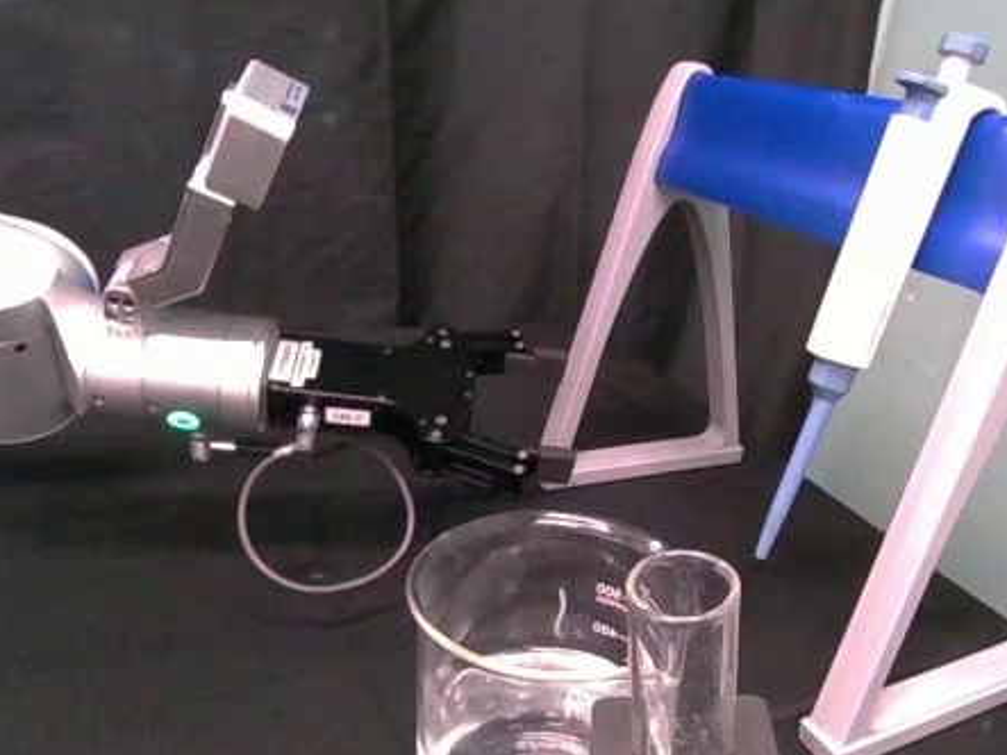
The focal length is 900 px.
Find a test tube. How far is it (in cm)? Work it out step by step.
Pixel: (683, 592)
Endpoints: (635, 728), (733, 728)
Size in pixels = 733 - 635 = 98 px
Actual size ~ 1.5 cm
Depth = focal length * actual size / size in pixels = 900 * 1.5 / 98 = 13.8 cm
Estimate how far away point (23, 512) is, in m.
0.512
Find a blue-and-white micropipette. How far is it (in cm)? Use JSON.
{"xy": [928, 126], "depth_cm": 35.8}
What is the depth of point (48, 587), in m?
0.454
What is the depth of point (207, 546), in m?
0.502
